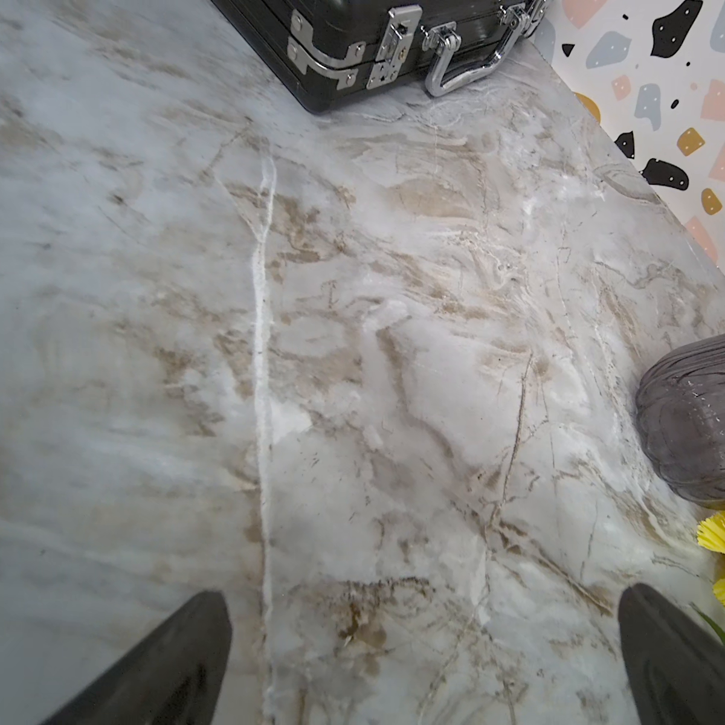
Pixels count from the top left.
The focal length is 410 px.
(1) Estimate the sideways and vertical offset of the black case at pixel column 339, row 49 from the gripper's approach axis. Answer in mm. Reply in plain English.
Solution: In the gripper's own frame, pointing the fingers straight at the black case at pixel column 339, row 49 calls for a shift of 41 millimeters left and 133 millimeters up.
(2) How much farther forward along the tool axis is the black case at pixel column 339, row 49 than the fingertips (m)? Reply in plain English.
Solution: Along the gripper's pointing direction, the black case at pixel column 339, row 49 lies ahead of the fingertips by 0.188 meters.
